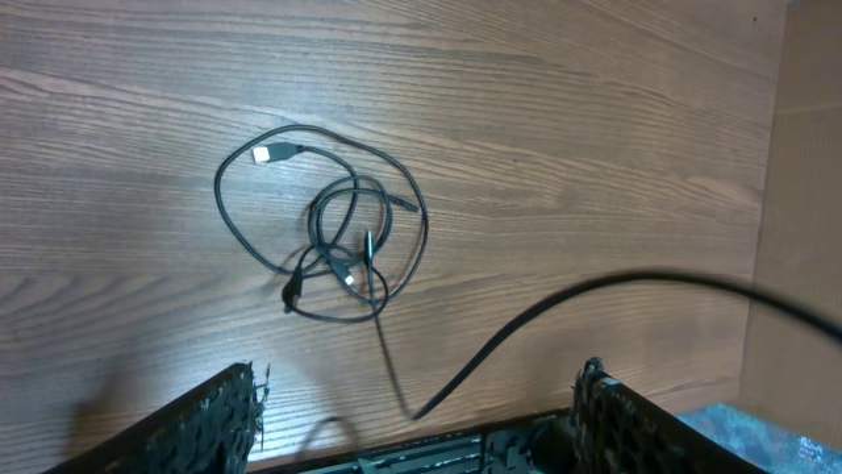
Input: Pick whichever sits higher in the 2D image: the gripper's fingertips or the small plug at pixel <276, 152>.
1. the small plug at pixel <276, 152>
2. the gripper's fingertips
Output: 1.
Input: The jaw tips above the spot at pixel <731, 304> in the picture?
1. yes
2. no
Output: 2.
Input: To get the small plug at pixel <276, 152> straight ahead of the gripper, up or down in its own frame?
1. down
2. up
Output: 1.
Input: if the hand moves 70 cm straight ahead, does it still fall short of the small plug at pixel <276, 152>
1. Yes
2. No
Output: 2.
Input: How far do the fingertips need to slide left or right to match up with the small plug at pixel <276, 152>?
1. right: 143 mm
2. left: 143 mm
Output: 2.
